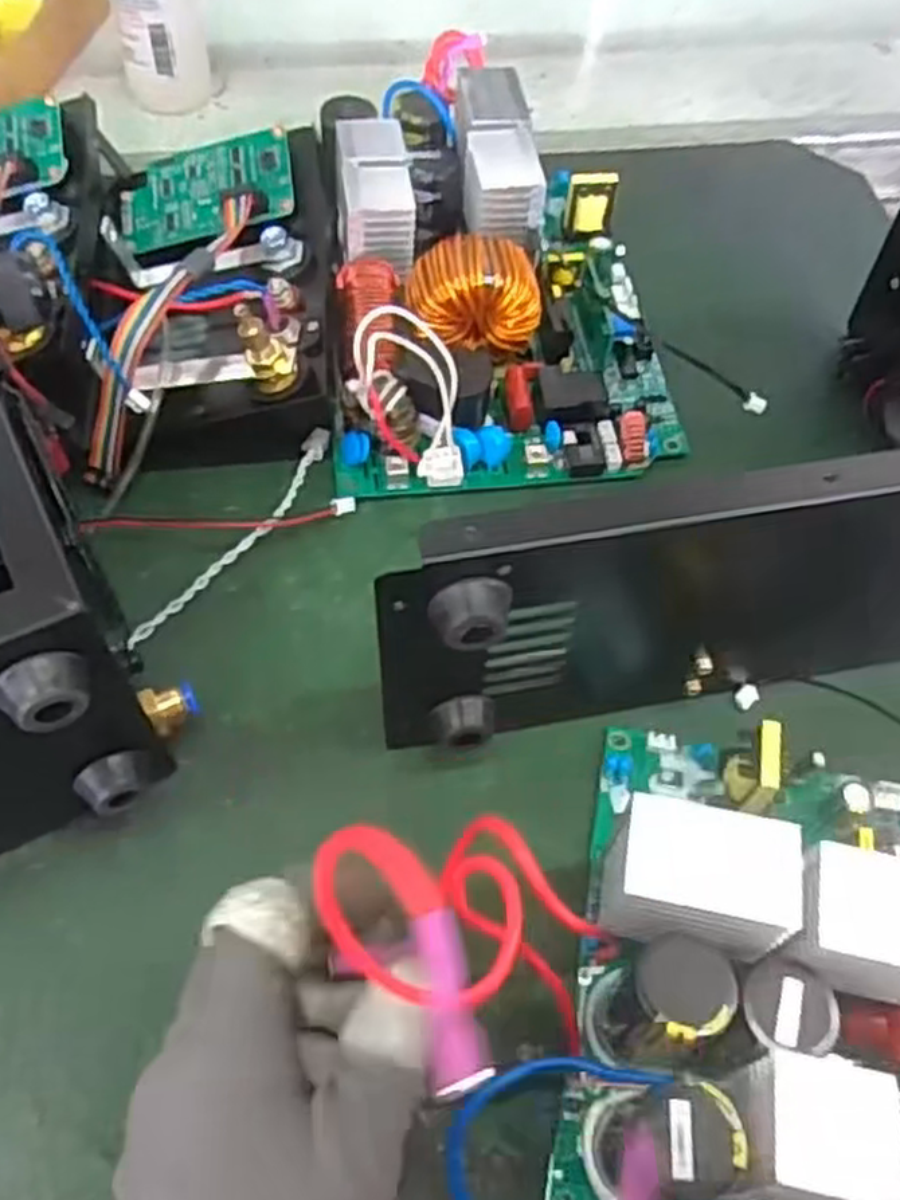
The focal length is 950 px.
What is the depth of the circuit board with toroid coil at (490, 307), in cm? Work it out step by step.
Edges: (509, 67), (509, 488)
True size: about 21.2 cm
Size in the image = 488 - 67 = 421 px
Depth = focal length * true size / size in the image = 950 * 21.2 / 421 = 47.8 cm
